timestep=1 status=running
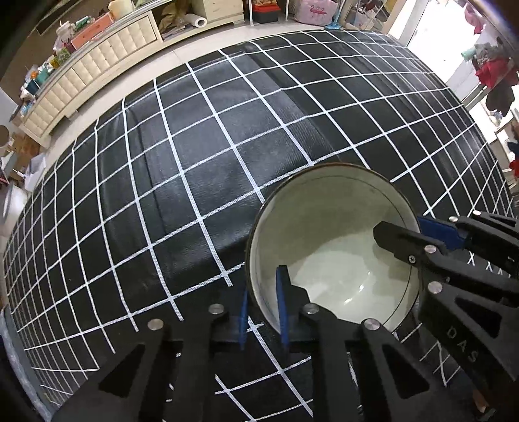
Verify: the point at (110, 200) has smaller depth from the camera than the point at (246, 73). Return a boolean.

true

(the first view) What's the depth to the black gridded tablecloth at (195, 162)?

~0.165 meters

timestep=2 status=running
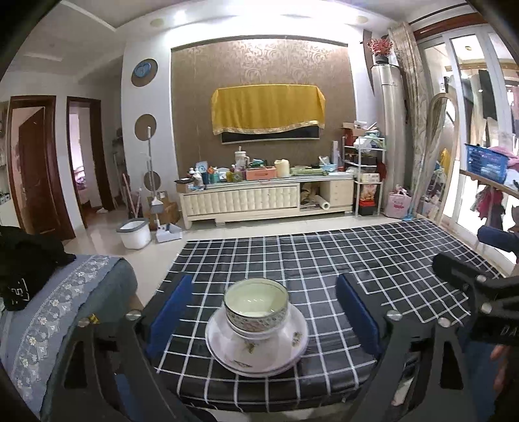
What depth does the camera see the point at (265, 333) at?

~0.265 meters

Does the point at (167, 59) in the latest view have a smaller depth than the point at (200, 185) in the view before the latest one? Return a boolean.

false

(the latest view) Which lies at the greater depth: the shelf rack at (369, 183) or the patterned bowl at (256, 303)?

the shelf rack

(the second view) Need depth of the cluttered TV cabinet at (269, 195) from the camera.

~1.845 meters

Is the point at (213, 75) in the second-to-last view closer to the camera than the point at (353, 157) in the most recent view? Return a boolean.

true

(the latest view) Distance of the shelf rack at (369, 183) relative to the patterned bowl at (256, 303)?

~1.925 meters

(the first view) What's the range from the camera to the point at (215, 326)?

~0.067 meters

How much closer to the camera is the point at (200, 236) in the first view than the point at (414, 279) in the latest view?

0.271 meters

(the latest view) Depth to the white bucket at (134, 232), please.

~1.446 meters

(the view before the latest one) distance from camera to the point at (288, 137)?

~0.169 meters

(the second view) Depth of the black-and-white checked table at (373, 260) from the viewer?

~0.540 meters

